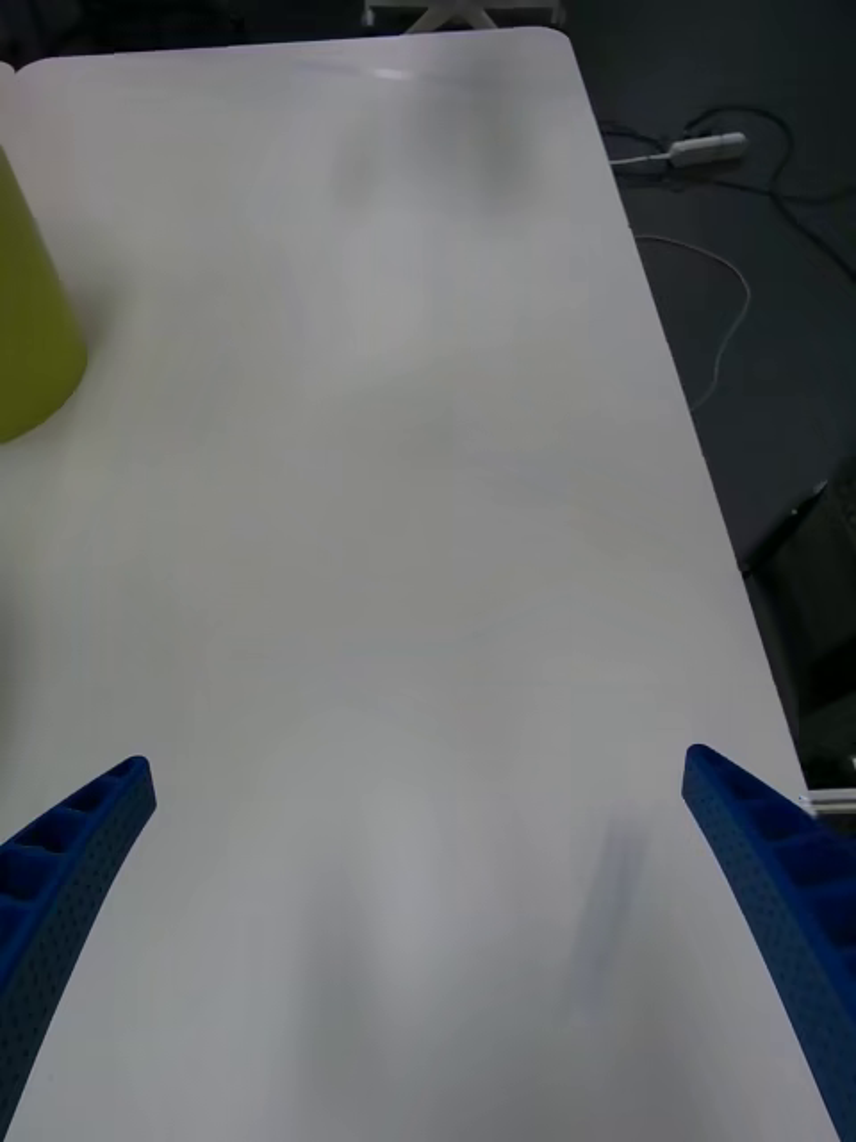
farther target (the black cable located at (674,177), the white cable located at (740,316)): black cable
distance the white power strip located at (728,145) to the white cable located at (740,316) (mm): 660
